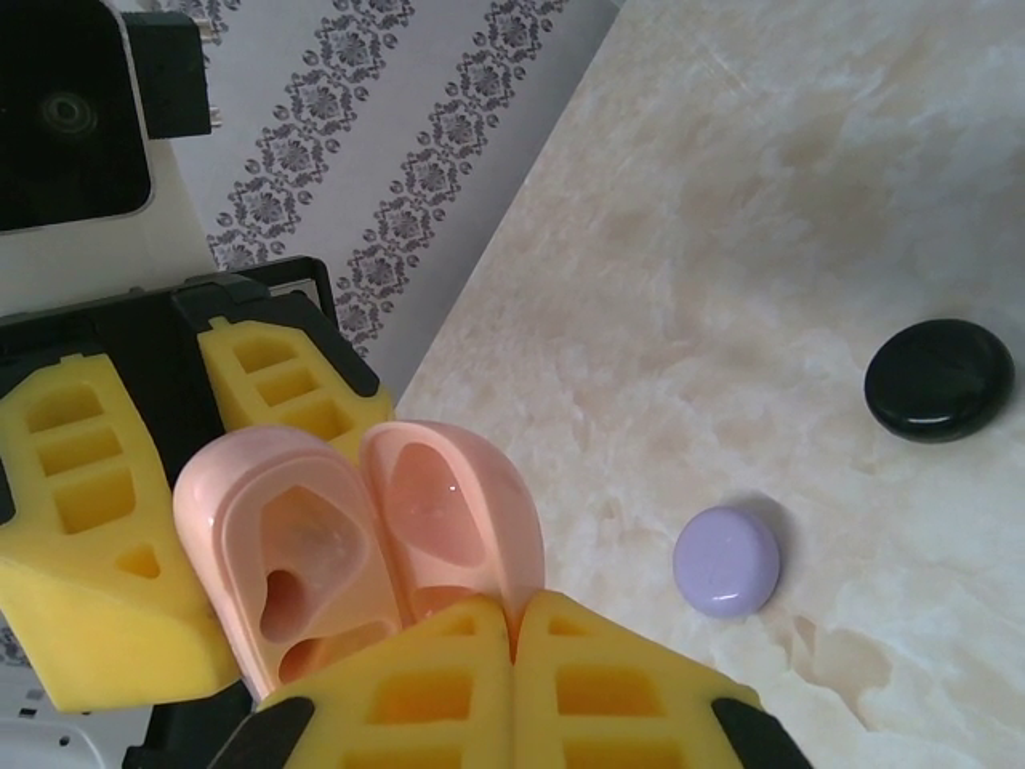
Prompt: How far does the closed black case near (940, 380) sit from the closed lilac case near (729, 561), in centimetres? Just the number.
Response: 10.8

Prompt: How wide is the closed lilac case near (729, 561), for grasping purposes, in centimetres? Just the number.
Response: 4.7

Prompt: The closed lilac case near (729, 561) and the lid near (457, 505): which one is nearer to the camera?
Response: lid

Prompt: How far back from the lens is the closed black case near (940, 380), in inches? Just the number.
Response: 9.0

